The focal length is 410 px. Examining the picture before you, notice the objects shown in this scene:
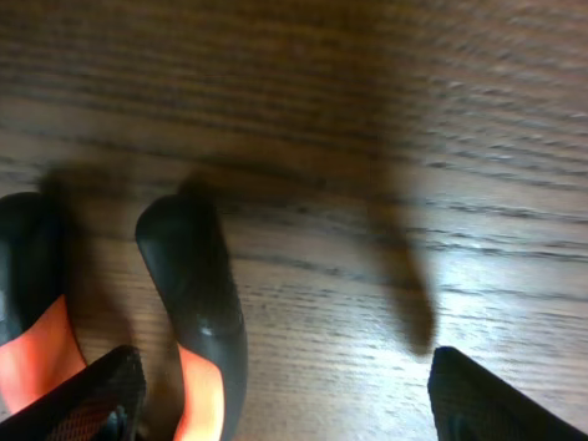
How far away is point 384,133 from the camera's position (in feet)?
0.259

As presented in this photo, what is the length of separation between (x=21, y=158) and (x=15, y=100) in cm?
1.2

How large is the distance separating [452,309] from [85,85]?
0.093 m

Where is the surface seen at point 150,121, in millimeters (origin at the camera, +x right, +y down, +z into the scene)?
(-28, -19, 77)

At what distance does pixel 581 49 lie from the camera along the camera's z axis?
0.073m

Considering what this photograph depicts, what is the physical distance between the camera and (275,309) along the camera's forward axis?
97 millimetres

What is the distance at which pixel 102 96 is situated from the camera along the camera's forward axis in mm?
75

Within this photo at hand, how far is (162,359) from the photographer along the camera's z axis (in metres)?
0.103

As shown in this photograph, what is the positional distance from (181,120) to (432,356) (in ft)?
0.252

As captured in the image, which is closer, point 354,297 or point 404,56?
point 404,56

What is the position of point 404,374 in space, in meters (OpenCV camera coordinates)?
(0.029, 0.040, 0.106)

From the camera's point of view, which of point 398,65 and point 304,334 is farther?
point 304,334

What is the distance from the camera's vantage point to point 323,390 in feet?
0.356

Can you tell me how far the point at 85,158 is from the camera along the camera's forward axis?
0.080 meters

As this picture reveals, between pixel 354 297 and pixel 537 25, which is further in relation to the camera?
pixel 354 297

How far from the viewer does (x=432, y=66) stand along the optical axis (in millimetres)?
74

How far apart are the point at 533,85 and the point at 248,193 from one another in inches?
2.28

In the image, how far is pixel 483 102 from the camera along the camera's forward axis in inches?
3.02

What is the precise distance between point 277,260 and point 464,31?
0.189ft

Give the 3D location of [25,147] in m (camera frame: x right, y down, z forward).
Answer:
(-0.054, -0.015, 0.079)

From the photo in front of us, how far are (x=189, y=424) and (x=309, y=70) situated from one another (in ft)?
0.261
